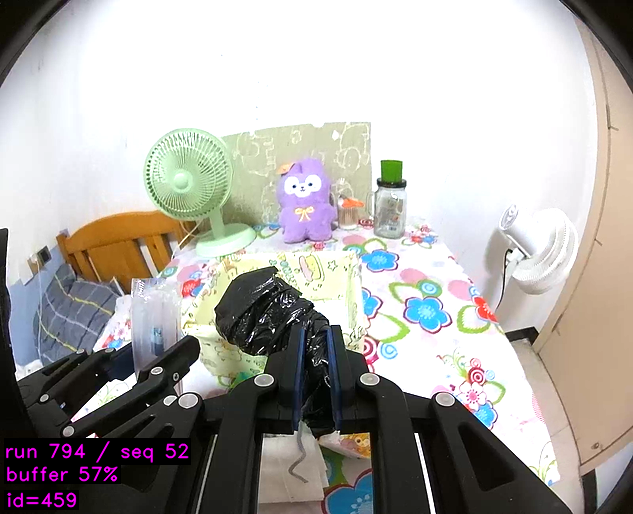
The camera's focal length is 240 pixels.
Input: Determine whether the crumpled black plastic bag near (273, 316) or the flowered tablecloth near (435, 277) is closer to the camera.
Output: the crumpled black plastic bag
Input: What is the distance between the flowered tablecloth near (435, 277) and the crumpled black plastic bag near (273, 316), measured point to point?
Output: 0.393 m
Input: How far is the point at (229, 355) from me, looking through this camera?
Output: 0.247 m
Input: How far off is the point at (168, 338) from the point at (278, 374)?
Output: 0.088 m
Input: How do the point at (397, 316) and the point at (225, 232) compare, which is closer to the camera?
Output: the point at (397, 316)
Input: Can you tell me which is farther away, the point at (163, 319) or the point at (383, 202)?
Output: the point at (383, 202)
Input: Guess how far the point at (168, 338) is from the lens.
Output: 0.126 m
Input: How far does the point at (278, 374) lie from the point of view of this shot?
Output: 0.083 m
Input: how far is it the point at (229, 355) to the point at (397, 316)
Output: 0.248 m
